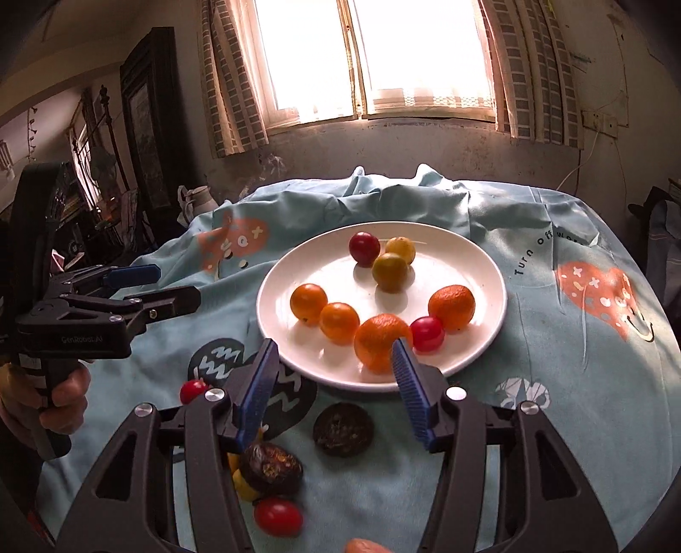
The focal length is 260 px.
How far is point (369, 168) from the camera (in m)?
1.043
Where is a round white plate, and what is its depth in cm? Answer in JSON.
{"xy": [447, 258], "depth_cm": 30.1}
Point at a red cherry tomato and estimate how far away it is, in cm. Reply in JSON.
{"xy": [426, 329], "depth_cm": 19.8}
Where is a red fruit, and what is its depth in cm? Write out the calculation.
Location: (365, 246)
Edges: (354, 259), (375, 237)
Size in the image = sqrt((375 - 354)^2 + (259 - 237)^2) = 30 px
True size ≈ 3.8 cm
Distance = focal length * true size / size in the image = 260 * 3.8 / 30 = 32.9 cm
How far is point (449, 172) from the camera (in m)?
0.917
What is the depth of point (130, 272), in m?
0.183
